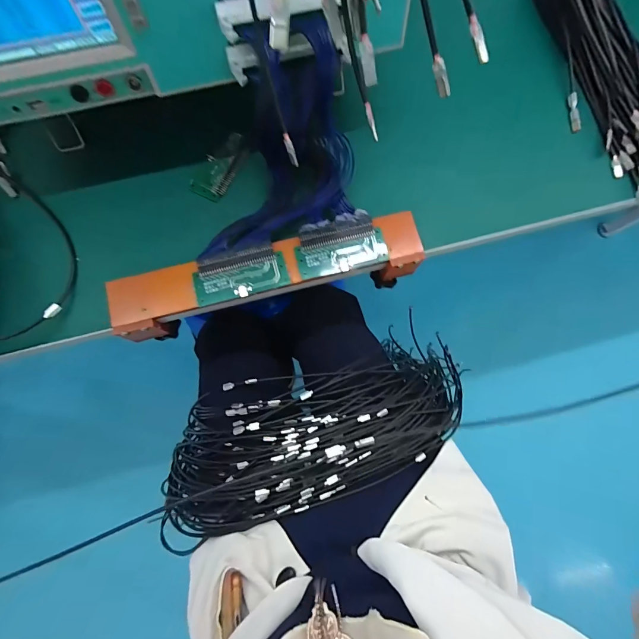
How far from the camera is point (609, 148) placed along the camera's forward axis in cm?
40.4

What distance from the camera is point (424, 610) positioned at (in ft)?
0.644

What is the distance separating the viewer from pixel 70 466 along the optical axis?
133.8 centimetres

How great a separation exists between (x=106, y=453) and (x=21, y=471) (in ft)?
0.898

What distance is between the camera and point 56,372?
1.139 meters

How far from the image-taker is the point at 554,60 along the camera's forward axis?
0.419 m

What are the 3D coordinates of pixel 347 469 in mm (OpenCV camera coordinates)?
(35, 185, 417)

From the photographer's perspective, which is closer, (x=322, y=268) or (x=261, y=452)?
(x=322, y=268)

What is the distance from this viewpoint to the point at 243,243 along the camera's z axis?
0.361 m

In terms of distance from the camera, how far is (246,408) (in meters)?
0.445

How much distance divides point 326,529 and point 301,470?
0.068 m

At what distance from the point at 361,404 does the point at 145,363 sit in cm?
125.0

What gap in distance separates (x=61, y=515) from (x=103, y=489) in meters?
0.150

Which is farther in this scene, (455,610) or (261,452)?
(261,452)

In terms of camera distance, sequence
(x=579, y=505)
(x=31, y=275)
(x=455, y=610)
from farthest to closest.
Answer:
(x=579, y=505) > (x=31, y=275) > (x=455, y=610)

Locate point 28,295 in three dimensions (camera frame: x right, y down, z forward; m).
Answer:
(-0.300, -0.025, 0.349)

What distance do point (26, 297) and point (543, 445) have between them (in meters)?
0.734

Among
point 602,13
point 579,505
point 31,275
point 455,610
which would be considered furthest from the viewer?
point 579,505

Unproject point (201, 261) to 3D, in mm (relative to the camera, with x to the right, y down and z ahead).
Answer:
(-123, -61, 355)

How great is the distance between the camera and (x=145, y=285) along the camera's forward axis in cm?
34.7

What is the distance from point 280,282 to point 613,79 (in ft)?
1.512

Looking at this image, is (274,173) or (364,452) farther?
(364,452)

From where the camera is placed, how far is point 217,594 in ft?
1.199
